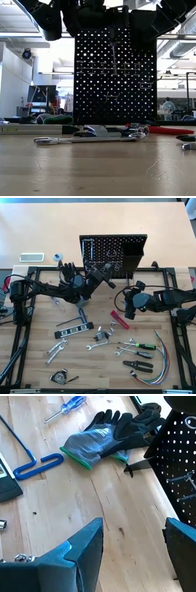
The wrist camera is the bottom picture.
The forward offset of the glove seen at [105, 434] from the gripper's fingertips along the gripper's pointing direction is 35.1 centimeters.
The forward offset of the hex key seen at [30, 454] from the gripper's fingertips along the gripper's pointing direction is 26.8 centimeters.
Pointing the fingers straight at the glove seen at [105, 434] calls for a shift of 4.4 centimeters left and 4.2 centimeters up.
The sideways and vertical offset from the gripper's axis to the hex key seen at [30, 454] is 19.2 centimeters left and 0.7 centimeters up.
